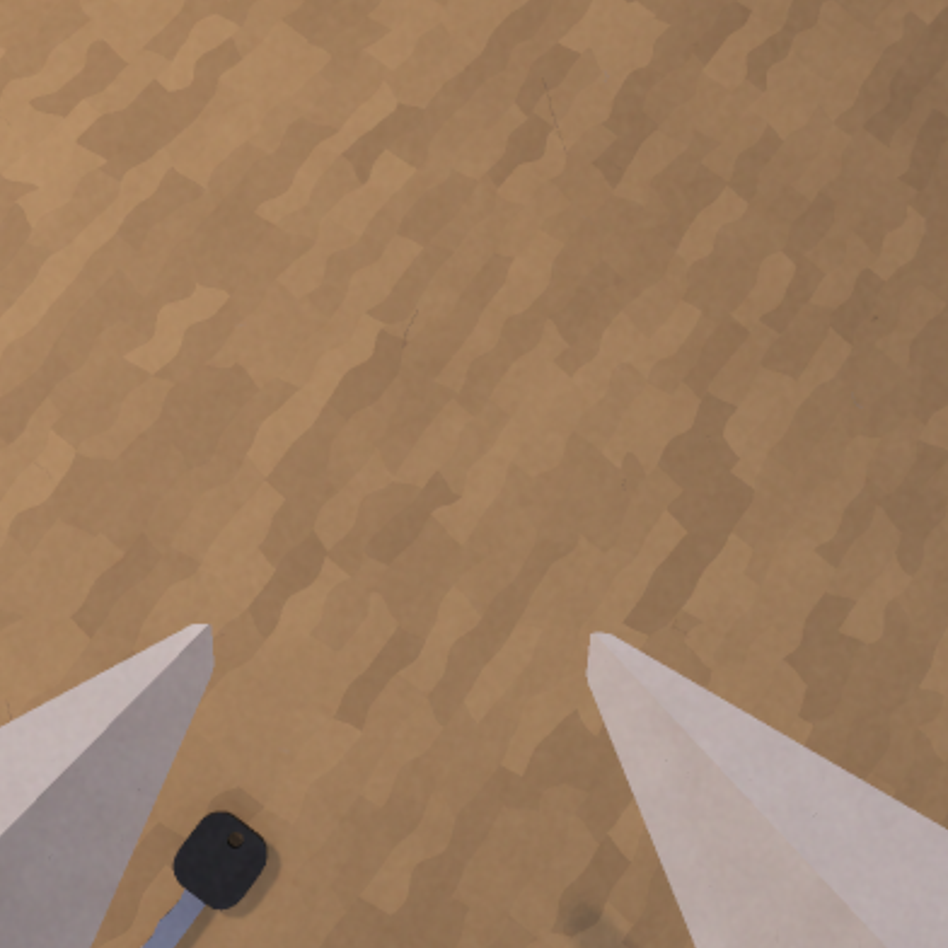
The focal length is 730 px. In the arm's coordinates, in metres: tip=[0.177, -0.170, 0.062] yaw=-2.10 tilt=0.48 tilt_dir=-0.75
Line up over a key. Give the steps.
Key: at (204, 883)
Where the gripper would land: (367, 662)
Error right in the picture ~ -0.039 m
Error up in the picture ~ -0.055 m
Picture right, in the arm's axes = (cos(yaw), sin(yaw)) = (cos(-2.10), sin(-2.10)) = (-0.505, -0.863)
Picture up, in the arm's axes = (-sin(yaw), cos(yaw)) = (0.863, -0.505)
Move = error right * picture right + error up * picture up = -0.039 * (-0.505, -0.863) + (-0.055) * (0.863, -0.505) = (-0.028, 0.061) m
Goal = tip + move = (0.177, -0.170) + (-0.028, 0.061) = (0.149, -0.109) m
Length of the move = sqrt((-0.028)**2 + 0.061**2) = 0.067 m
Lined up before moving (within 0.02 m)? 0.067 >= 0.02, so no
